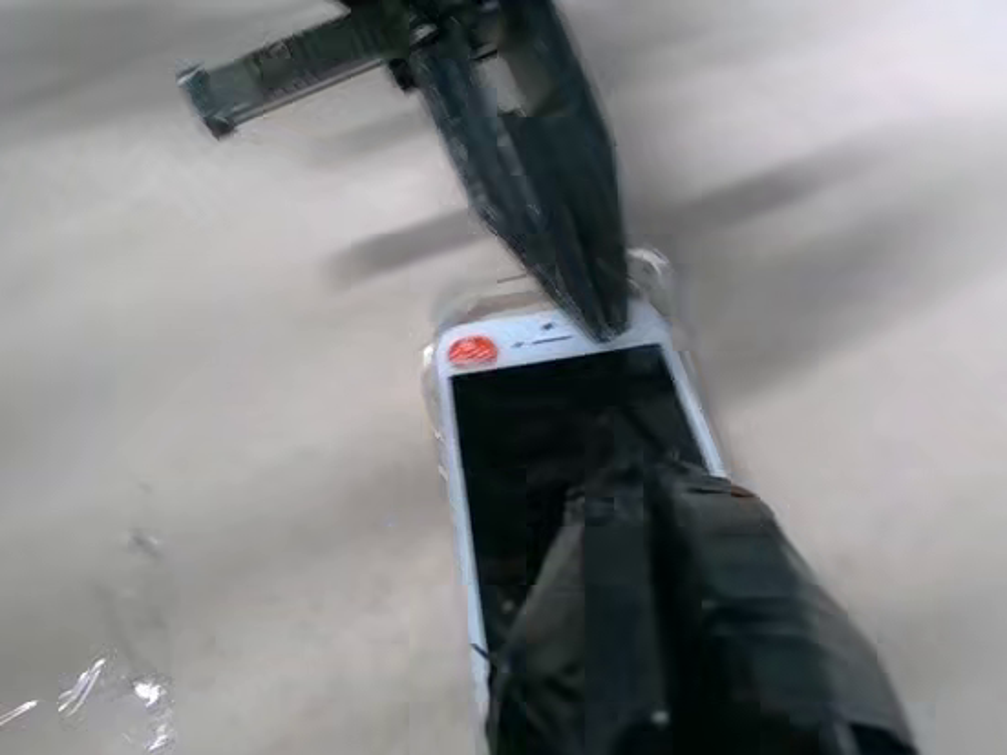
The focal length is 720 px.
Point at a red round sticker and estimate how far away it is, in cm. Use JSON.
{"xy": [477, 348], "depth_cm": 16.8}
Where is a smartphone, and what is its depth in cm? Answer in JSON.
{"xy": [534, 397], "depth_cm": 16.1}
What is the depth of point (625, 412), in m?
0.159
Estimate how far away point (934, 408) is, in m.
0.162
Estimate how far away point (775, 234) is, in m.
0.187
